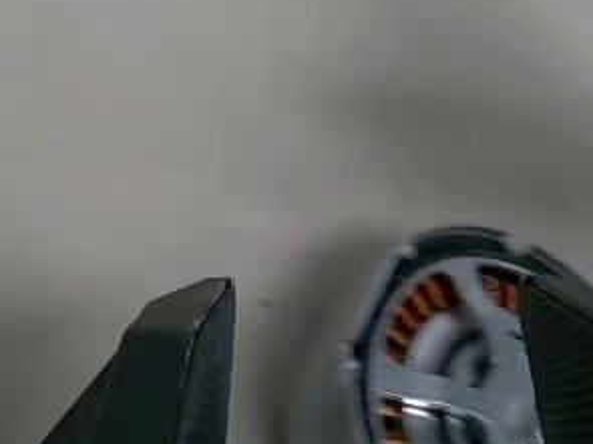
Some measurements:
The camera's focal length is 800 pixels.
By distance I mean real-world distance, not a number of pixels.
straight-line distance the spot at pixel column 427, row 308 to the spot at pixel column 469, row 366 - 1.4 centimeters
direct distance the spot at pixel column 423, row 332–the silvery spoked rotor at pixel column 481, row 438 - 2.3 centimeters
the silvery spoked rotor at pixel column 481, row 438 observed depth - 15.1 centimeters
